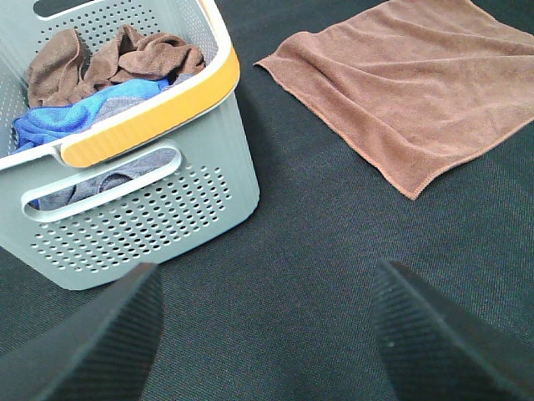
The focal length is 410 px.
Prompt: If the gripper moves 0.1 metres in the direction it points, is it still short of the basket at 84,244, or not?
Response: yep

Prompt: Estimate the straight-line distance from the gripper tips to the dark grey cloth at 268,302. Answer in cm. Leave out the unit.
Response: 27.3

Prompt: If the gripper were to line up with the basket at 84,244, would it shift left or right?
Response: left

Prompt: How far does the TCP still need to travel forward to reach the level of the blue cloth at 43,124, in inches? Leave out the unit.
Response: 14.3

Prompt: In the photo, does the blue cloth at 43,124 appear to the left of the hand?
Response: yep

